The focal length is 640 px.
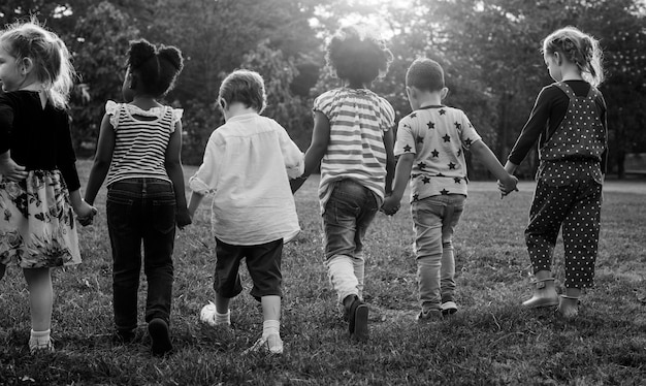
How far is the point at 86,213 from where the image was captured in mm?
3396

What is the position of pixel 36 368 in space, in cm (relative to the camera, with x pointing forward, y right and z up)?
(294, -132, -81)

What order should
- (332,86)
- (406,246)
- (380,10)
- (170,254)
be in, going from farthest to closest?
(380,10) > (332,86) > (406,246) > (170,254)

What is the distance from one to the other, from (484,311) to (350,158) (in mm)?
1374

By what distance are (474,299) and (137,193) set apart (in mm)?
2681

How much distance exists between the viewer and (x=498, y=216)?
994 centimetres

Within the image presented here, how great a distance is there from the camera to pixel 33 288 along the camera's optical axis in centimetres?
326

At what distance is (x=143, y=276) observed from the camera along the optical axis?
5.14m

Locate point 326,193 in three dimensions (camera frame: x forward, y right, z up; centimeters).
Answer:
(383, 2, 0)

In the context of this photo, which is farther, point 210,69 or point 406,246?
point 210,69

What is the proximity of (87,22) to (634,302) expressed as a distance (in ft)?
62.5

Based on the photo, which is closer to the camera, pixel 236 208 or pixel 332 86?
pixel 236 208

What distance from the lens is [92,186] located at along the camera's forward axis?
3.41m

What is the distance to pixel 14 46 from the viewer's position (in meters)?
3.21

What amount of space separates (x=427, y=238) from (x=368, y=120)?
859mm

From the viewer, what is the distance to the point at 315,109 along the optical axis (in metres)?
3.87

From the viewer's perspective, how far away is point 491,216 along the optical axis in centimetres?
991

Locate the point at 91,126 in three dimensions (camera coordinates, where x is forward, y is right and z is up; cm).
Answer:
(2320, -840, 241)

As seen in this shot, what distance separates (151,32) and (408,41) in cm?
1046

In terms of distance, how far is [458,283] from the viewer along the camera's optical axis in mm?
5273

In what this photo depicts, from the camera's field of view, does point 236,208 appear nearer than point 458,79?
Yes

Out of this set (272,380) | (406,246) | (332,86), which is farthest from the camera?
(332,86)

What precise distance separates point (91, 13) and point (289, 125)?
26.3 feet
